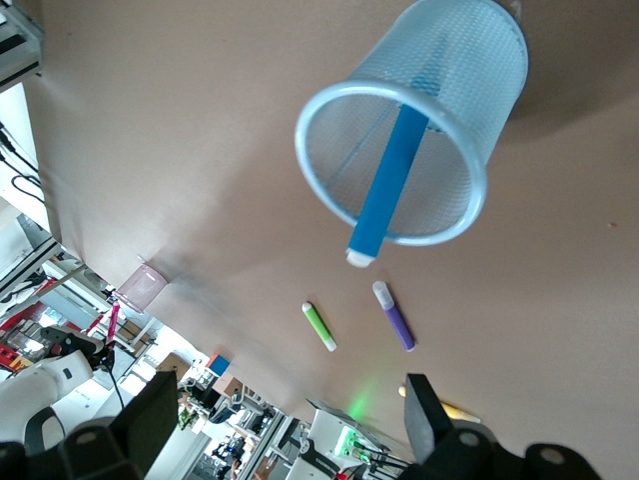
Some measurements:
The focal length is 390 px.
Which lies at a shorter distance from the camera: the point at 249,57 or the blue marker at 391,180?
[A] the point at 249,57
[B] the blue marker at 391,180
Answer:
B
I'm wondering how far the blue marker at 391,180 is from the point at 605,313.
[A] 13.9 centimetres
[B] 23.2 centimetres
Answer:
B
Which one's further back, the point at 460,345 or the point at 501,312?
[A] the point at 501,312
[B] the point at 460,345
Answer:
B
